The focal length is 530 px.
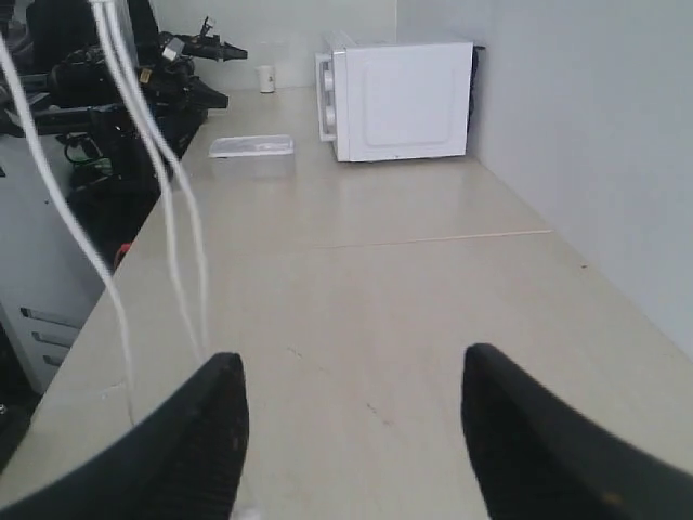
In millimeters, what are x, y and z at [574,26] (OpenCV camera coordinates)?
(347, -321, 814)

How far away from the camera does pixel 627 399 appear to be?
554 millimetres

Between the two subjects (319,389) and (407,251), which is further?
(407,251)

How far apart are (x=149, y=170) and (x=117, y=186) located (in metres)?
0.085

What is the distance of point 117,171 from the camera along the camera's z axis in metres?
1.139

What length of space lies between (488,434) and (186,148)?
1471mm

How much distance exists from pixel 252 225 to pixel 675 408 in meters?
0.684

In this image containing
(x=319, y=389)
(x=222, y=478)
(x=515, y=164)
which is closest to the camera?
(x=222, y=478)

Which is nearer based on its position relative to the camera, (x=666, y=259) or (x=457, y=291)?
(x=666, y=259)

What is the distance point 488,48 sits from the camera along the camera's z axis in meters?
1.164

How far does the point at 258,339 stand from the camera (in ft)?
2.186

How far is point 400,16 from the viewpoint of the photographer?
80.64 inches

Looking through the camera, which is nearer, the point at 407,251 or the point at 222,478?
the point at 222,478

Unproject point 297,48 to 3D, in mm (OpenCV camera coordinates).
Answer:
(-187, -756, 2124)

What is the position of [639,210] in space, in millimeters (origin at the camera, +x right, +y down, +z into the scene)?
(374, -36, 682)

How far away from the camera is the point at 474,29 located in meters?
1.241

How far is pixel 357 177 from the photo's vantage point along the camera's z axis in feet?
3.874

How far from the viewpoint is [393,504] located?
1.494ft

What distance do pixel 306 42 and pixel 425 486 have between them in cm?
193.5

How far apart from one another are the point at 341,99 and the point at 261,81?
1.034 metres

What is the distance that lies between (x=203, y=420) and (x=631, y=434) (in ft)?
1.750

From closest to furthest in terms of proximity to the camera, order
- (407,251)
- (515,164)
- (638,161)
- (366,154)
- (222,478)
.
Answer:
(222,478), (638,161), (407,251), (515,164), (366,154)

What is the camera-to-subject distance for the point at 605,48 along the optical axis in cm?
73.7
